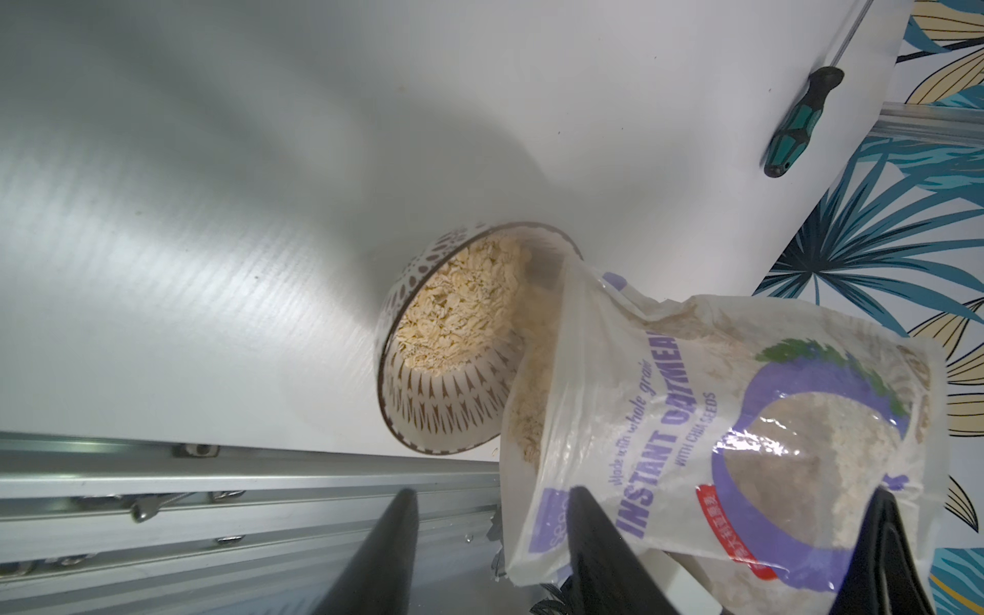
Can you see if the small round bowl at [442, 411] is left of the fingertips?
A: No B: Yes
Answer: B: Yes
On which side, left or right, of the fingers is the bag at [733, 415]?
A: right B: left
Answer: A: right
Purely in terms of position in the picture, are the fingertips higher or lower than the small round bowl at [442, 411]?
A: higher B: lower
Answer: B: lower
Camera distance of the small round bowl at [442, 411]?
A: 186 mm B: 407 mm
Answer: A: 186 mm
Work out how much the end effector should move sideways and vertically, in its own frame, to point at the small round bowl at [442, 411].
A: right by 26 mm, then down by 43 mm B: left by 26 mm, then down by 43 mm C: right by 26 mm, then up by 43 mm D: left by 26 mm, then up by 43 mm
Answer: B: left by 26 mm, then down by 43 mm
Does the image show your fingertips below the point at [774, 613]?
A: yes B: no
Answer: B: no
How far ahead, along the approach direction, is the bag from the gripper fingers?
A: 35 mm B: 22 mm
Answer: A: 35 mm
